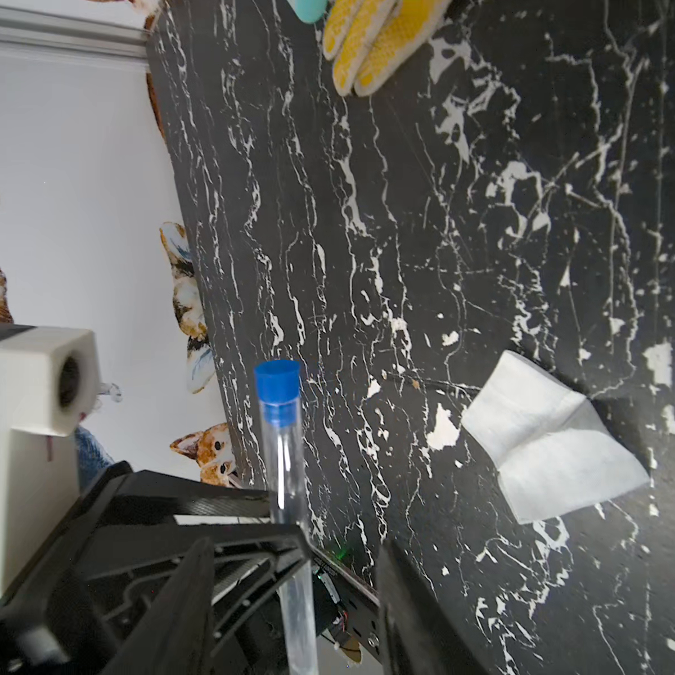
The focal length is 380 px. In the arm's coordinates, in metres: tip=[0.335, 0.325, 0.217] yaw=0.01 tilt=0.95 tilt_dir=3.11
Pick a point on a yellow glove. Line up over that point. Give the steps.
Yellow glove: at (374, 31)
Spot straight below the gripper: (606, 347)
Offset right in the image ~ -0.167 m
Offset up in the image ~ 0.156 m
Image right, in the arm's axes = (cos(yaw), sin(yaw)) = (cos(0.01), sin(0.01)) = (1.000, 0.010)
Image up, in the arm's axes = (-sin(yaw), cos(yaw)) = (-0.010, 1.000)
Move = offset right * image right + offset up * image up = -0.167 * (1.000, 0.010) + 0.156 * (-0.010, 1.000) = (-0.169, 0.154) m
New position = tip + move = (0.335, 0.325) + (-0.169, 0.154) = (0.166, 0.479) m
Length of the move = sqrt((-0.169)**2 + 0.154**2) = 0.229 m
Lined up before the move (within 0.02 m)? 0.229 >= 0.02, so no
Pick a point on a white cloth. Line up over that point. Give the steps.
White cloth: at (535, 425)
Spot straight below the gripper: (606, 347)
Offset right in the image ~ -0.019 m
Offset up in the image ~ -0.055 m
Image right, in the arm's axes = (cos(yaw), sin(yaw)) = (cos(0.01), sin(0.01)) = (1.000, 0.010)
Image up, in the arm's axes = (-sin(yaw), cos(yaw)) = (-0.010, 1.000)
Move = offset right * image right + offset up * image up = -0.019 * (1.000, 0.010) + (-0.055) * (-0.010, 1.000) = (-0.018, -0.055) m
New position = tip + move = (0.335, 0.325) + (-0.018, -0.055) = (0.317, 0.270) m
Length of the move = sqrt((-0.018)**2 + (-0.055)**2) = 0.058 m
Lined up before the move (within 0.02 m)? 0.058 >= 0.02, so no
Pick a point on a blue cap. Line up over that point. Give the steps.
Blue cap: at (277, 373)
Spot straight below the gripper: (606, 347)
Offset right in the image ~ -0.044 m
Offset up in the image ~ 0.022 m (measured in the arm's xy plane; from this camera angle, the point appears below the landing spot)
Image right, in the arm's axes = (cos(yaw), sin(yaw)) = (cos(0.01), sin(0.01)) = (1.000, 0.010)
Image up, in the arm's axes = (-sin(yaw), cos(yaw)) = (-0.010, 1.000)
Move = offset right * image right + offset up * image up = -0.044 * (1.000, 0.010) + 0.022 * (-0.010, 1.000) = (-0.044, 0.022) m
New position = tip + move = (0.335, 0.325) + (-0.044, 0.022) = (0.291, 0.347) m
Length of the move = sqrt((-0.044)**2 + 0.022**2) = 0.049 m
Lined up before the move (within 0.02 m)? 0.049 >= 0.02, so no
